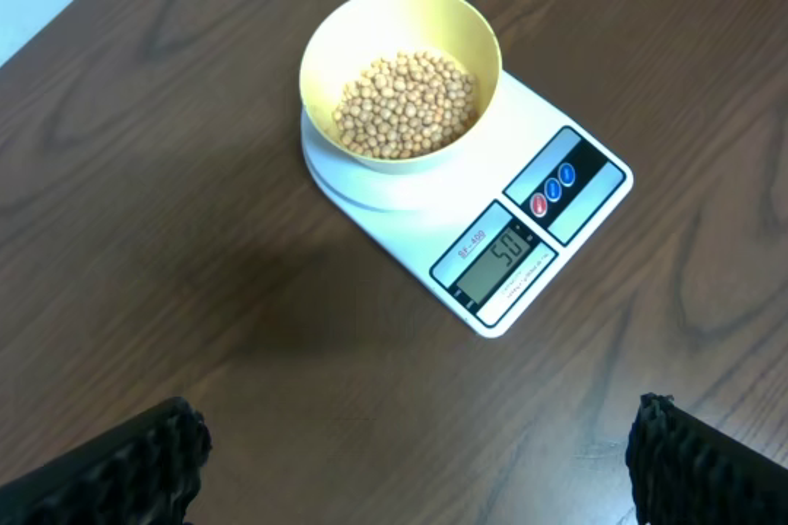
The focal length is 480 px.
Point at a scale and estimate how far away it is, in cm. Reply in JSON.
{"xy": [591, 184], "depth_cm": 31.8}
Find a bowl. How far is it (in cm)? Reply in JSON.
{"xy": [399, 66], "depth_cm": 32.1}
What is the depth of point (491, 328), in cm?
30.1
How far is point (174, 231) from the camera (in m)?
0.357
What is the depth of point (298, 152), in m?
0.364
